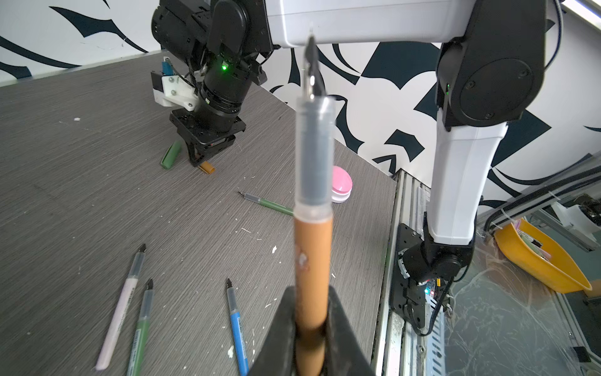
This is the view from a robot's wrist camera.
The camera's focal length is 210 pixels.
camera distance difference the pale pink pen seen at <118, 318> vs the orange-brown pen seen at <312, 260> (mm)	172
depth at the spot at pixel <126, 188> (mm)	320
the spot at pixel <131, 145> distance from lens (mm)	363
the spot at pixel <551, 128> distance from viewpoint (mm)	472
the spot at pixel <271, 19> depth (mm)	206
